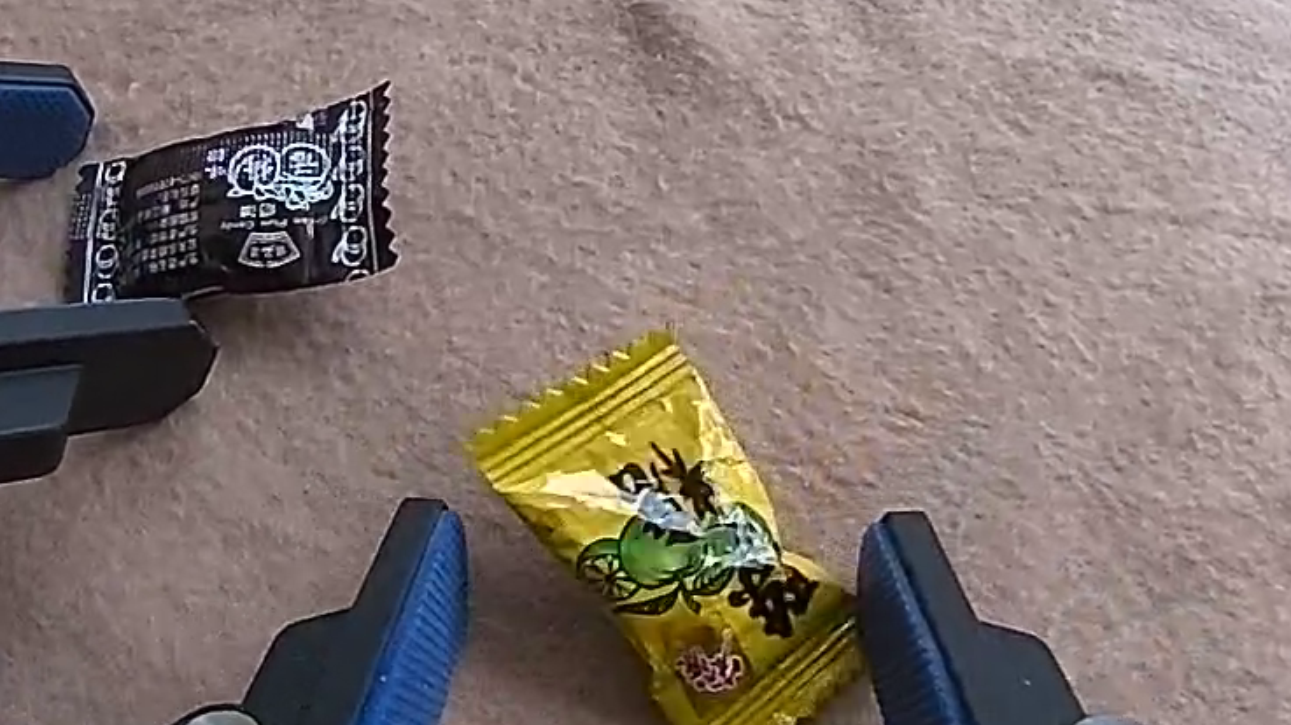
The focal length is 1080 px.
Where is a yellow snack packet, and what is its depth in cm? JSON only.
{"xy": [629, 477], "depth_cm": 11.8}
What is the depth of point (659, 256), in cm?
14.5
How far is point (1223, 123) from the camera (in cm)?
16.0
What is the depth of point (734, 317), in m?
0.141
